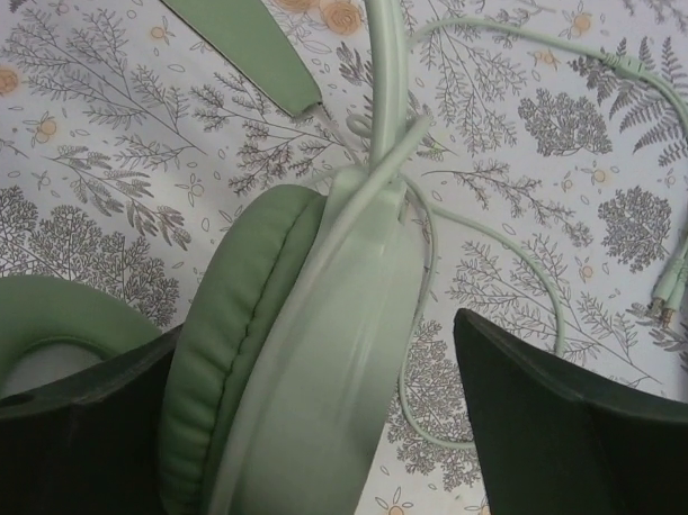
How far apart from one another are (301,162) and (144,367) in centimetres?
22.9

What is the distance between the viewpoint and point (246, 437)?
0.088 meters

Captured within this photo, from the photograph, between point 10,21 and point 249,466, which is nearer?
point 249,466

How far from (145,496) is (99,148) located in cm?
26.7

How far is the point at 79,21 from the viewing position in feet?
0.990

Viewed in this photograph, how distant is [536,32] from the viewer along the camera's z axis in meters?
0.335

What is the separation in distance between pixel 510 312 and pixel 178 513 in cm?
25.6

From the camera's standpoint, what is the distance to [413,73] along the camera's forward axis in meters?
0.320

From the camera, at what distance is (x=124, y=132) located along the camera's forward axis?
294 millimetres

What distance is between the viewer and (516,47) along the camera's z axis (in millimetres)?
331

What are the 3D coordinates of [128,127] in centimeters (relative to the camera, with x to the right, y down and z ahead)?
(-14.4, -8.7, 29.5)

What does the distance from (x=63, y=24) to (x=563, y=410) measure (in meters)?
0.373

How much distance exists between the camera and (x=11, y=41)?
0.969 feet

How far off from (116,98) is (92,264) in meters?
0.114

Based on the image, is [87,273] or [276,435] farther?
[87,273]

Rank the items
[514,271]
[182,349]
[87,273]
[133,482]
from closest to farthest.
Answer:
1. [133,482]
2. [182,349]
3. [87,273]
4. [514,271]

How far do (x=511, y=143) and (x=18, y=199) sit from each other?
336 mm

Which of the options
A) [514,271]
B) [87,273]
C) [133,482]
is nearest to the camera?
[133,482]

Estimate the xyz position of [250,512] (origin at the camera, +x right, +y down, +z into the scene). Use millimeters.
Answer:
(-19, 53, 90)

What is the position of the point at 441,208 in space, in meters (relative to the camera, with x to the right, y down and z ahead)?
(0.068, -0.034, 0.308)

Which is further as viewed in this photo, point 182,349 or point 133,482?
point 182,349

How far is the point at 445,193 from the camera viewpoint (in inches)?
12.19

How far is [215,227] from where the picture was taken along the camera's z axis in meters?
0.291
